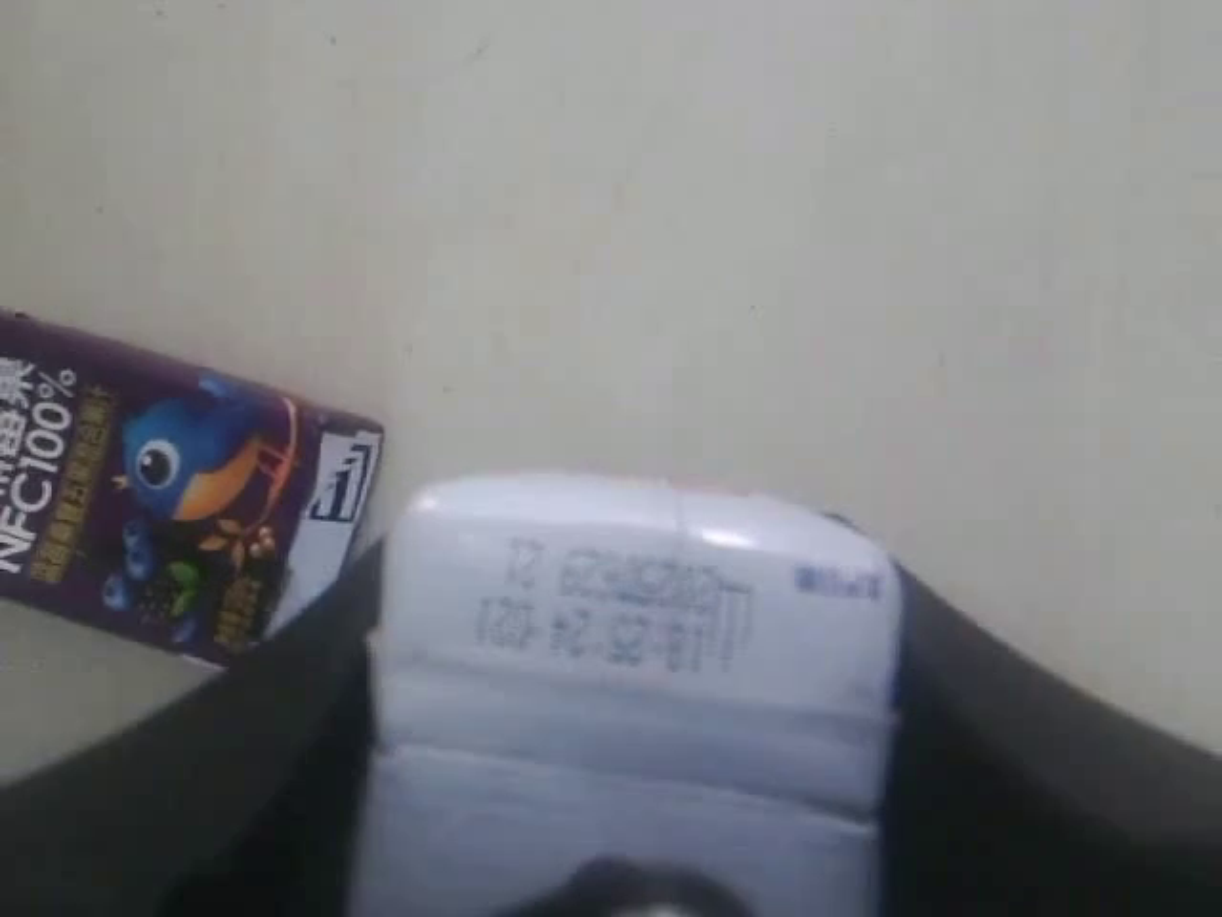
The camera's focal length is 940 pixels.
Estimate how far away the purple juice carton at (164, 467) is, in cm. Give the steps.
Physical span ~ 5.0 cm
Edge pixels: (115, 632), (195, 367)
Apparent span = sqrt((195 - 115)**2 + (632 - 367)**2) = 277 px
Depth = focal length * physical span / apparent span = 940 * 5.0 / 277 = 17.0 cm
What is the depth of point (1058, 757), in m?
0.075
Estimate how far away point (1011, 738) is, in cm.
7.8
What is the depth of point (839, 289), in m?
0.191
